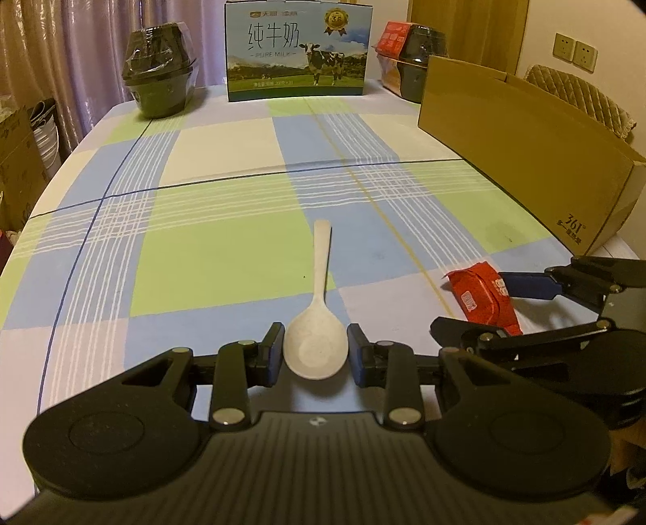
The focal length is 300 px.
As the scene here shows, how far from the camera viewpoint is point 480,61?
28.00 inches

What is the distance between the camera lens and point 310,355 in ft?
0.500

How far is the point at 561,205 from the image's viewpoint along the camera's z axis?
0.245m

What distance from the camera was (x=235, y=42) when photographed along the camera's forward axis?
41.4cm

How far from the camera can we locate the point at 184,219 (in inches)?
10.00

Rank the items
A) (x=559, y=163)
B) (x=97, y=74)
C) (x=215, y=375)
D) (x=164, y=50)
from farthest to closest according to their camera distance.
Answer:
(x=97, y=74), (x=164, y=50), (x=559, y=163), (x=215, y=375)

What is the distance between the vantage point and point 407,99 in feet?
1.842

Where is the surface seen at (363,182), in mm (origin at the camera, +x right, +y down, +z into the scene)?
(48, -79, 310)

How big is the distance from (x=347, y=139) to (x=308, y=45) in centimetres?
24.4

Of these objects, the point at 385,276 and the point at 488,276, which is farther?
the point at 385,276

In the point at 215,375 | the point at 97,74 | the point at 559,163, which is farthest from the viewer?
the point at 97,74

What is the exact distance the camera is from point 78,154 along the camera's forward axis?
0.357m

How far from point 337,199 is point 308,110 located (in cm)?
26.5

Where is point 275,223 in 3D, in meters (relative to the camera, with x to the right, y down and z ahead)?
(-0.036, -0.029, 0.254)

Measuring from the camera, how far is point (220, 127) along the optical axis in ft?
1.338

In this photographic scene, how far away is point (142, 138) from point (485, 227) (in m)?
0.478

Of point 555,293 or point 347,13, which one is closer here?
point 555,293

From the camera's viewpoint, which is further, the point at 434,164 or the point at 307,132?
the point at 307,132

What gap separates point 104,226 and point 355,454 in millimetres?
298

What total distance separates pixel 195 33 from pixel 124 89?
1.399 feet

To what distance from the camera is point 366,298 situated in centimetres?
20.1

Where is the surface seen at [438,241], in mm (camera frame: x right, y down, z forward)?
(105, -14, 249)

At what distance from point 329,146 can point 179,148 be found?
20.0 cm
